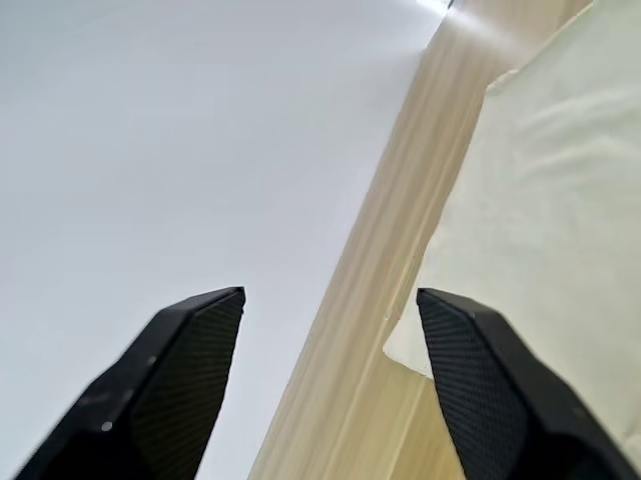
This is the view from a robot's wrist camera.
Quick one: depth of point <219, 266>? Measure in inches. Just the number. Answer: 21.1
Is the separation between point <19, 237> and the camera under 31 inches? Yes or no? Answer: Yes.
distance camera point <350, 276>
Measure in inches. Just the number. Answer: 19.8
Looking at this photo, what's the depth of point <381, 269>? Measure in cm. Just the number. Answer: 41.8
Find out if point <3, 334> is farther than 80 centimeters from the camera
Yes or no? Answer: No.
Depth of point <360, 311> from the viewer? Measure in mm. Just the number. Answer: 423
